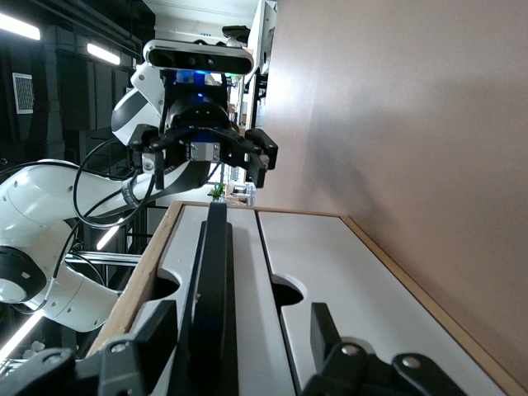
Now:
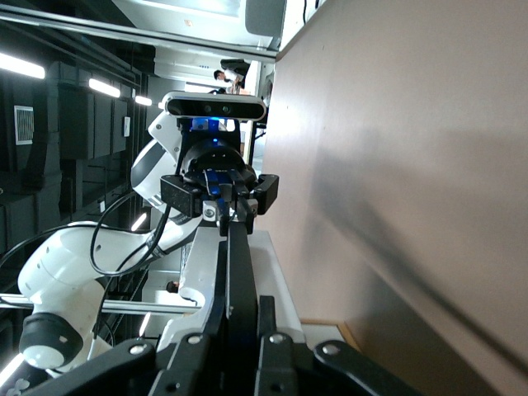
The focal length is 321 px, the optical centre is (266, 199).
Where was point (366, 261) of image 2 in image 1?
[371, 136]
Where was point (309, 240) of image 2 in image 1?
[311, 155]
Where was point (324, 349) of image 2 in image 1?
on the gripper
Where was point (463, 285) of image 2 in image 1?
[485, 88]
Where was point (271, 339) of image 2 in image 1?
on the gripper
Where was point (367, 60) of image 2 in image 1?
out of view
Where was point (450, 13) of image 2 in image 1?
out of view
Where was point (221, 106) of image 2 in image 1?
moved
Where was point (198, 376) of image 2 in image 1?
on the gripper
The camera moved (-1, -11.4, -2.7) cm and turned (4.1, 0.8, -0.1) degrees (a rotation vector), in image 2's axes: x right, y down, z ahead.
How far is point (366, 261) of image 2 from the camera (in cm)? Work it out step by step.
Same point in image 1: (371, 136)
Lens distortion: small
With the camera's turn undone = (371, 136) rotated by (-4.1, -0.8, 0.1) degrees = (365, 160)
Shift in y = 160 - 261 = -101 px
Pixels from centre = 160 - 199 = -39 px
Depth = (focal length · move down - pixels from centre · move ahead) / shift = (321 · (-11.4) - (-39) · (-2.7)) / (-101) = (-3659.4 - 105.3) / (-101) = -3764.7 / (-101) = 37.3 cm
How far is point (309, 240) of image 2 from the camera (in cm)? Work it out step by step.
Same point in image 1: (311, 155)
Lens distortion: small
With the camera's turn undone = (311, 155) rotated by (-4.1, -0.8, 0.1) degrees = (306, 178)
Shift in y = 178 - 240 = -62 px
Pixels from centre = 178 - 199 = -21 px
Depth = (focal length · move down - pixels from centre · move ahead) / shift = (321 · (-11.4) - (-21) · (-2.7)) / (-62) = (-3659.4 - 56.7) / (-62) = -3716.1 / (-62) = 59.9 cm
